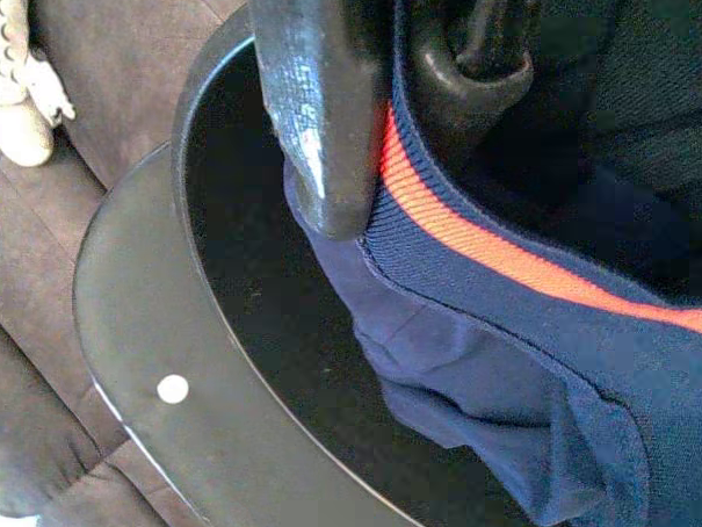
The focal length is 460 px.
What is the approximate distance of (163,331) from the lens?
13.14 inches

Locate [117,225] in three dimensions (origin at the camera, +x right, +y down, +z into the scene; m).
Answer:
(-0.168, -0.027, 0.339)

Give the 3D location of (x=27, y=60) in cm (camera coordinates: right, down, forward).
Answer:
(-48.9, -30.6, 71.1)

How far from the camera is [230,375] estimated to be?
33.2cm

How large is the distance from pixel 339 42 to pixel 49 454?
1032mm

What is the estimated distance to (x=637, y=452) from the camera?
0.353 feet

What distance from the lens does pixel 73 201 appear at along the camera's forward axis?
87.4 centimetres

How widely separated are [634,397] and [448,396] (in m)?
0.08

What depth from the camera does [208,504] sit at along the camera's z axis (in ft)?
1.09

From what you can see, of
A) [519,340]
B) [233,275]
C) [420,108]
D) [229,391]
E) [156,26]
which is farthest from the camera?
[156,26]

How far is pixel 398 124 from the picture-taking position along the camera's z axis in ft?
0.20

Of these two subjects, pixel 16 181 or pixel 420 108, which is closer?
pixel 420 108

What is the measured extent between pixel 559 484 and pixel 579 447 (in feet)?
0.06

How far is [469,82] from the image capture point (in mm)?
60

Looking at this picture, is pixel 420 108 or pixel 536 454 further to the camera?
pixel 536 454

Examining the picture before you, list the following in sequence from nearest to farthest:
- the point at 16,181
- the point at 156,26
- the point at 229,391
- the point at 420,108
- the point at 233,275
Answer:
the point at 420,108 < the point at 233,275 < the point at 229,391 < the point at 156,26 < the point at 16,181

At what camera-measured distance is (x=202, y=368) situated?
0.33 m

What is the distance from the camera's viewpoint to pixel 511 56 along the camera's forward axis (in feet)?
0.20

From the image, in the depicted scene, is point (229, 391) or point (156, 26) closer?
point (229, 391)

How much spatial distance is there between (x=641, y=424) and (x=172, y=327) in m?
0.30

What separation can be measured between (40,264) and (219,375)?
28.13 inches

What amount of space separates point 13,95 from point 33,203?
7.81 inches

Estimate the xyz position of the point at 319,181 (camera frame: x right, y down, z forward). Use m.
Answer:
(-0.005, -0.012, 0.069)
